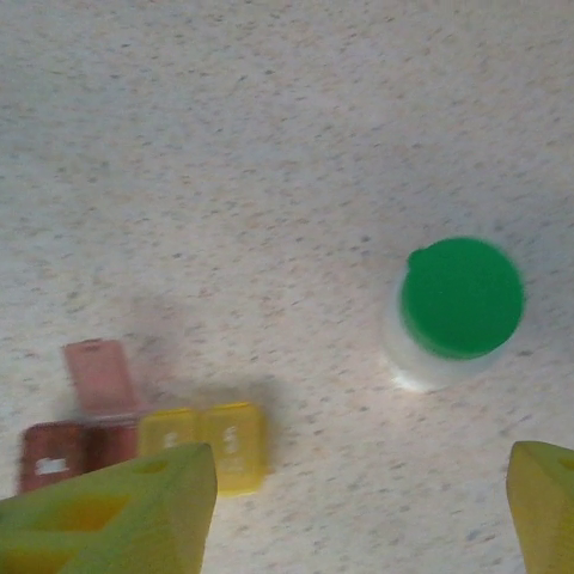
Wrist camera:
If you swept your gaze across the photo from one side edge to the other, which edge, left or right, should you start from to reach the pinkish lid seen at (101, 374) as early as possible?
left
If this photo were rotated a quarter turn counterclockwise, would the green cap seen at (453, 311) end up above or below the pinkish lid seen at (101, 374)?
above
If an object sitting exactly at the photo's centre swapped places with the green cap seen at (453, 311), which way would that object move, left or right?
right
